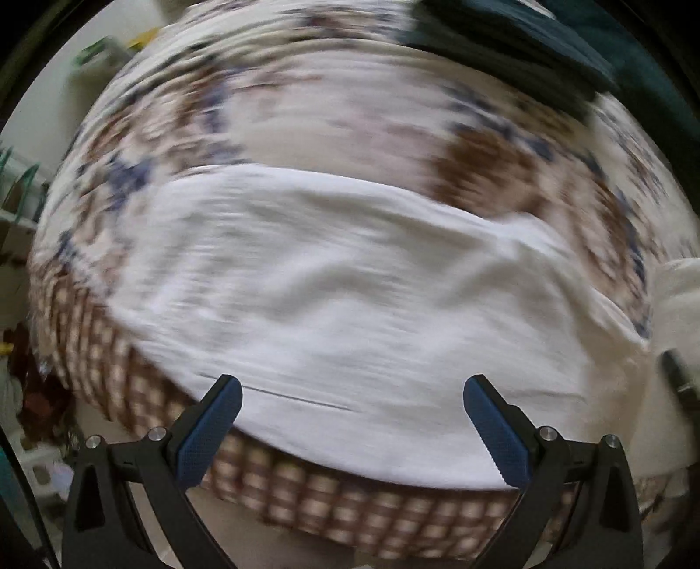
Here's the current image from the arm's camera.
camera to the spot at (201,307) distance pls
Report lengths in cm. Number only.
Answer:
21.6
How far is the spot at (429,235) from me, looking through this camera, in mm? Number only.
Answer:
226
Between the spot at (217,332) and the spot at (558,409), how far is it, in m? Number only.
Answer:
0.361
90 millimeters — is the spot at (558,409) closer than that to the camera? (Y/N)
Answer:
N.
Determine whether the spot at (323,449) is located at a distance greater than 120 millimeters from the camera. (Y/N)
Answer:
Y.
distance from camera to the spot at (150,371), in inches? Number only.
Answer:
8.7
